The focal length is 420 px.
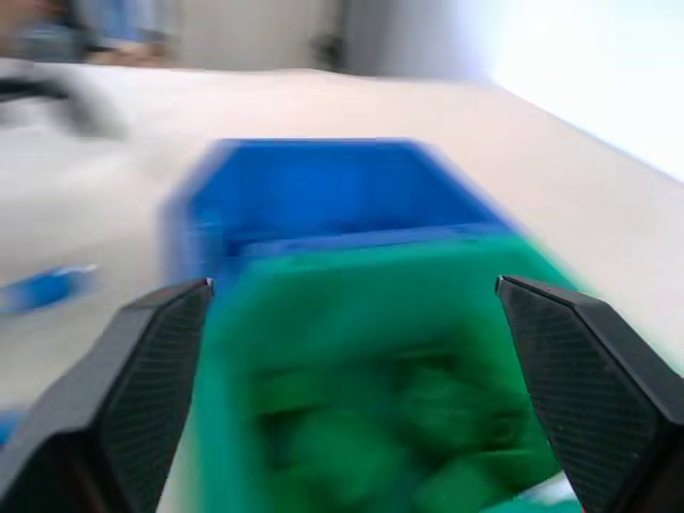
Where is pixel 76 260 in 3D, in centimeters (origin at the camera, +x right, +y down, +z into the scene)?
(-17.0, 0.3, 27.6)

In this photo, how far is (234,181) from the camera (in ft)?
0.913

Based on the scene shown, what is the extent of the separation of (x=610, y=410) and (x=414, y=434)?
0.459ft

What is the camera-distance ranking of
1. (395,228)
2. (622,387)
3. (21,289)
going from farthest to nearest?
(395,228) > (21,289) > (622,387)

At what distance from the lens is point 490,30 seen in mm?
840

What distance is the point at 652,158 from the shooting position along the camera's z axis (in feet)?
1.986

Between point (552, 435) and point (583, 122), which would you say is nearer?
point (552, 435)

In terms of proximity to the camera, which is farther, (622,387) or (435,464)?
(435,464)

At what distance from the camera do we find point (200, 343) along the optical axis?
9.2 centimetres

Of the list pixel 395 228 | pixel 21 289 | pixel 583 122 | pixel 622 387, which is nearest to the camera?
pixel 622 387

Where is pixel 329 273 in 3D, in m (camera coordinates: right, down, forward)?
(-0.003, 0.008, 0.186)

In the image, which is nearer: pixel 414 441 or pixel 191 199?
pixel 414 441

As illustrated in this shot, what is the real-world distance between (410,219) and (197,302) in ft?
0.781

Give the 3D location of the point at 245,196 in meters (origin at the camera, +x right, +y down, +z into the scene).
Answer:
(-0.062, -0.040, 0.287)

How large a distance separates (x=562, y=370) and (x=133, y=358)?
0.236 feet

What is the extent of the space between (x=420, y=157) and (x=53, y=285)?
0.248m

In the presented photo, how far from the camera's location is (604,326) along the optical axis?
0.227ft

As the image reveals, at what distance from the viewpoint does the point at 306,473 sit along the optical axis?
0.175 meters

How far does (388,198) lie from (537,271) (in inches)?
5.67

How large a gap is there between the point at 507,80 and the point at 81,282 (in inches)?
32.53

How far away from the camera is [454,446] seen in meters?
0.187

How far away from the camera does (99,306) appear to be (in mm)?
249

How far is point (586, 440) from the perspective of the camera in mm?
69
